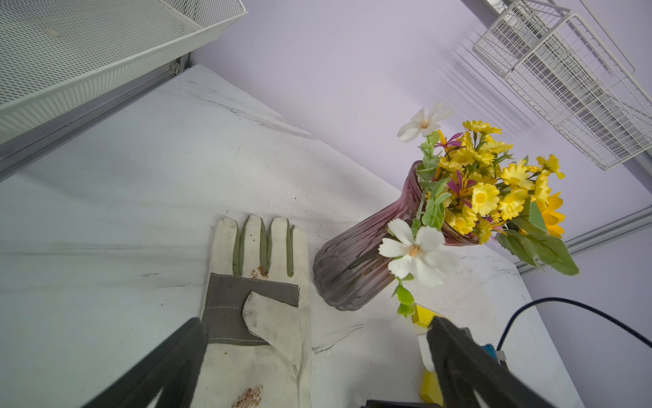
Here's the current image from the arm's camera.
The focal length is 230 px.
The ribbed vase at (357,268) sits 30.0 cm from the camera.
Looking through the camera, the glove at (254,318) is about 27.6 cm away.
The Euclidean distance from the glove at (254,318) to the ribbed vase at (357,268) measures 13.8 cm.
